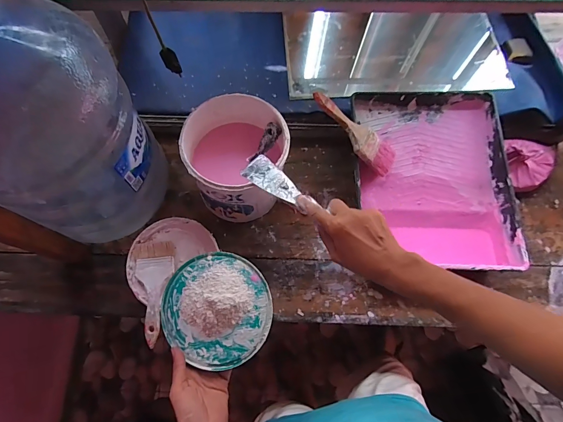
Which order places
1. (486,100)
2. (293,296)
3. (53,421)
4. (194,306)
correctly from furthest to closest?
(53,421)
(486,100)
(293,296)
(194,306)

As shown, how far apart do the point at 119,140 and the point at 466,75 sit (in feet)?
3.563

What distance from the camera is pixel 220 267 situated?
1.560 ft

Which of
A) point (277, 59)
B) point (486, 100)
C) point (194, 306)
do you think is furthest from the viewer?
point (277, 59)

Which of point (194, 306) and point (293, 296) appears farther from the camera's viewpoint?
point (293, 296)

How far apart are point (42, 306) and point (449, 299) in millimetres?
712

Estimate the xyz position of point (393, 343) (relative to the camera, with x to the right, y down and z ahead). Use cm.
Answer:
(40.7, 49.3, 125.5)

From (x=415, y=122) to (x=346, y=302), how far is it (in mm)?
396

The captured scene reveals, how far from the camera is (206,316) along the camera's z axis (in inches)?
17.32

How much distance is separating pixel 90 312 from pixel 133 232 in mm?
178

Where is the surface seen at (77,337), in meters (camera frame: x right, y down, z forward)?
(-0.828, 0.515, 1.224)

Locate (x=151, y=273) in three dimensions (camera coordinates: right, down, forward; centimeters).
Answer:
(-25.1, 12.0, 59.4)

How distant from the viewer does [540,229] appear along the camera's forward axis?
71.5 cm

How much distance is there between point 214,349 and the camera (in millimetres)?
449

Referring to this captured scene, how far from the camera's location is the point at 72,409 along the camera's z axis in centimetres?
111.5

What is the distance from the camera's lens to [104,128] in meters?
0.394

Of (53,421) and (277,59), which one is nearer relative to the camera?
(277,59)

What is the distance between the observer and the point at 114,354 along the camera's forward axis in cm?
124.0

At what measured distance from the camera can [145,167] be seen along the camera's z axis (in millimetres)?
534

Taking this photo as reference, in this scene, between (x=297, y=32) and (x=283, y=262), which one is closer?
(x=283, y=262)

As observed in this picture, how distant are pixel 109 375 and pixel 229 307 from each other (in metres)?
1.060

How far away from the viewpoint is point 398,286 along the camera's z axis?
15.05 inches

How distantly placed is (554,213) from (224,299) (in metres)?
0.707
